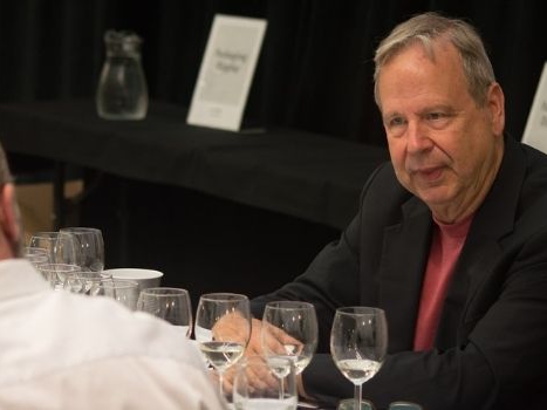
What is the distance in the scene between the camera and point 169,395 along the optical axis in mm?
2900

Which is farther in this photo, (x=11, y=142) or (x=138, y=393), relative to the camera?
(x=11, y=142)

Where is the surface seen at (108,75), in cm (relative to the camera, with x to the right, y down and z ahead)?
(-66, -52, 945)

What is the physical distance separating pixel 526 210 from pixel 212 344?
3.21ft

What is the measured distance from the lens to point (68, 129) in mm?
9266

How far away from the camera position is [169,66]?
11582 millimetres

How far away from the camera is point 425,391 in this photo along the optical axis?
14.8 ft

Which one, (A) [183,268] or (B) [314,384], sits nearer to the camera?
(B) [314,384]

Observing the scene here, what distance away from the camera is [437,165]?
5081mm

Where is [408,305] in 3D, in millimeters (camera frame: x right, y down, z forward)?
(292, 217, 5142)

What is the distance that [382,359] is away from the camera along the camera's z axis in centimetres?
413

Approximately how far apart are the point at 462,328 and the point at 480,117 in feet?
1.67

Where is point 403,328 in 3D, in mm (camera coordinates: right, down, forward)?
(283, 269, 5155)

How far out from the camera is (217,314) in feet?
14.1

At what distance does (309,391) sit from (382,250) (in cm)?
87

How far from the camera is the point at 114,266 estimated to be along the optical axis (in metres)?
9.92

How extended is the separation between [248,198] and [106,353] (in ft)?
17.0

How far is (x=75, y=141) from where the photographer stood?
363 inches

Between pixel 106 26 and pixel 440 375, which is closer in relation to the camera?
pixel 440 375

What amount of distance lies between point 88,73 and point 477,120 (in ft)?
23.5

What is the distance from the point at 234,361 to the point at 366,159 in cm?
404

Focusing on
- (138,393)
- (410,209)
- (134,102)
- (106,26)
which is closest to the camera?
(138,393)

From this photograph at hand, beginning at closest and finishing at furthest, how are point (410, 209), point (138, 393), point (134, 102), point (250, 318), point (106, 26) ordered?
point (138, 393), point (250, 318), point (410, 209), point (134, 102), point (106, 26)
